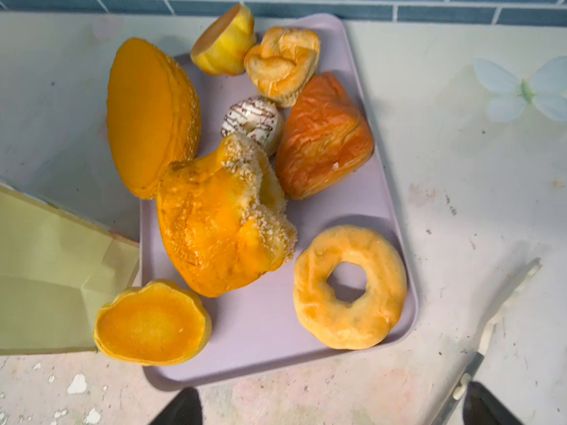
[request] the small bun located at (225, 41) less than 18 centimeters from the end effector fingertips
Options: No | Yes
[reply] No
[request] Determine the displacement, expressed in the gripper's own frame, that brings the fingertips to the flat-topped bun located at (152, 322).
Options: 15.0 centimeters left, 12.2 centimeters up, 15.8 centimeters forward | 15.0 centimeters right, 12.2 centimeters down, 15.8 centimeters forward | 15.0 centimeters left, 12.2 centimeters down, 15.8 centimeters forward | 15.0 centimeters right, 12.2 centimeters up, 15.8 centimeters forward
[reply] 15.0 centimeters left, 12.2 centimeters down, 15.8 centimeters forward
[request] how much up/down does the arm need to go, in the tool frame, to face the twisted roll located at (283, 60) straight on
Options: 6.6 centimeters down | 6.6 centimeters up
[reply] 6.6 centimeters up
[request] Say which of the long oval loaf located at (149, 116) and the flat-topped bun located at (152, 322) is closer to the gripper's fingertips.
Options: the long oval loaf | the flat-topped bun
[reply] the flat-topped bun
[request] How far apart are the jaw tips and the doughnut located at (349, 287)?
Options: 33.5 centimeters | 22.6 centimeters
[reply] 22.6 centimeters
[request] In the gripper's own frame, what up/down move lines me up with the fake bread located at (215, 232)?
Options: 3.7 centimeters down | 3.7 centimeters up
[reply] 3.7 centimeters down
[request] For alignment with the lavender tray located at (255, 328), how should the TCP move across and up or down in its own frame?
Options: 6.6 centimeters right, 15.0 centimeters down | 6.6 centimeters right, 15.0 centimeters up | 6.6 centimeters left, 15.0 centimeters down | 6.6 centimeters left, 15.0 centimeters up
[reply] 6.6 centimeters left, 15.0 centimeters down
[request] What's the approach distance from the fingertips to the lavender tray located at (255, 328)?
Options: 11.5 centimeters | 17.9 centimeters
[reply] 17.9 centimeters
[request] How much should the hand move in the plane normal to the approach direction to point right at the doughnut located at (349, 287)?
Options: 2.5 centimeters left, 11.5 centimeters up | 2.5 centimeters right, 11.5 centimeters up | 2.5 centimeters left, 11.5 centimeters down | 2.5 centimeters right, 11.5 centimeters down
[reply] 2.5 centimeters right, 11.5 centimeters down
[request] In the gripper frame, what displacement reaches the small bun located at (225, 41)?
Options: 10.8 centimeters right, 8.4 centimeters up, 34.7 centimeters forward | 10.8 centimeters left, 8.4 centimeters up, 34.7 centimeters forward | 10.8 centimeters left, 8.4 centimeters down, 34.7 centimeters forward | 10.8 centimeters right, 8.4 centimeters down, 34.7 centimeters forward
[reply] 10.8 centimeters left, 8.4 centimeters up, 34.7 centimeters forward
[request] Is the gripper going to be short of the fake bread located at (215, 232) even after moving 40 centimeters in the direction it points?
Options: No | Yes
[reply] No
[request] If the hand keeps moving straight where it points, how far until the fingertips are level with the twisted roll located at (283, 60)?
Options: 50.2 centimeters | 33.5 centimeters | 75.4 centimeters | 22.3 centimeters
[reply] 33.5 centimeters
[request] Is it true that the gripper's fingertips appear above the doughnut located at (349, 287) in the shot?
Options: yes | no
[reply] no
